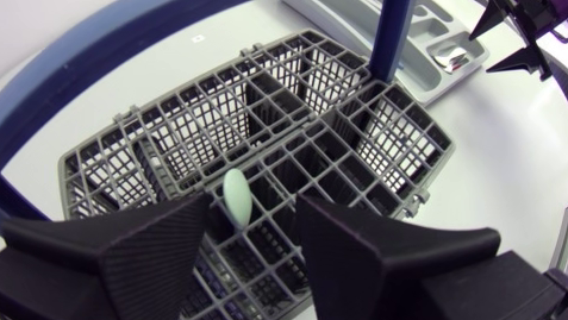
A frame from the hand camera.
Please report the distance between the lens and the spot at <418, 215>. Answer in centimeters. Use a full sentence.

Seen from the camera, the spot at <418, 215> lies at a depth of 25.3 cm.

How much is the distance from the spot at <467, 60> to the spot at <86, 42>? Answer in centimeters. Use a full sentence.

The distance from the spot at <467, 60> to the spot at <86, 42> is 54.5 cm.

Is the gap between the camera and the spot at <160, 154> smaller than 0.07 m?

no

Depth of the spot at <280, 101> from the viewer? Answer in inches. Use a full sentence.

In this image, the depth of the spot at <280, 101> is roughly 6.9 in.

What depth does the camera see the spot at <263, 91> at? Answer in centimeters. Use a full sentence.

From where the picture was taken, the spot at <263, 91> is about 18.0 cm away.

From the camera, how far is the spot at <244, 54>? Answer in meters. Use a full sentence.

The distance between the lens and the spot at <244, 54> is 0.180 m.

